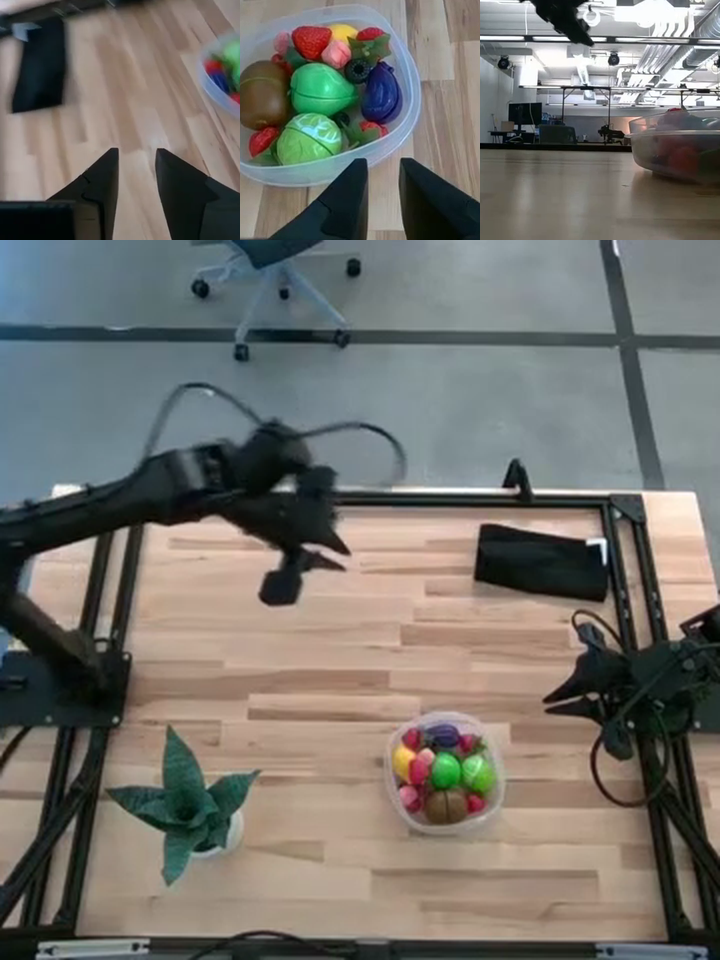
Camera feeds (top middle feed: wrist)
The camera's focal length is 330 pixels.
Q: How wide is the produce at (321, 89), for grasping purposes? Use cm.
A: 6 centimetres
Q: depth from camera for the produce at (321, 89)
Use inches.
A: 11 inches
